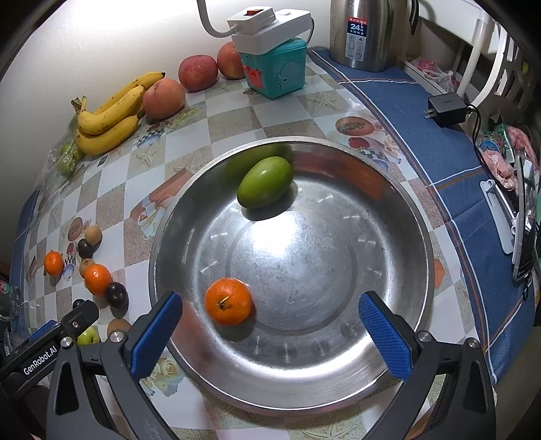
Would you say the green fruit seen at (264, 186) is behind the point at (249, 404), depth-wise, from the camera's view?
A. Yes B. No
A. Yes
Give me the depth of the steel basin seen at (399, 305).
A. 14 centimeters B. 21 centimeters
A. 14 centimeters
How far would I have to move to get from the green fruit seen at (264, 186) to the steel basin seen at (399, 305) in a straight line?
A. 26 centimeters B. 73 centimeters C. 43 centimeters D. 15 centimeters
D. 15 centimeters
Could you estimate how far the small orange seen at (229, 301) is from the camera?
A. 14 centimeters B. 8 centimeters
A. 14 centimeters
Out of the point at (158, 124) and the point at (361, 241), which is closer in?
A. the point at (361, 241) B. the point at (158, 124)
A. the point at (361, 241)
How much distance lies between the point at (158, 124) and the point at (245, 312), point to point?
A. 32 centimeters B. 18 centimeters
A. 32 centimeters
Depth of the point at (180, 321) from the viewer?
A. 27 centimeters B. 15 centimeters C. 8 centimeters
B. 15 centimeters
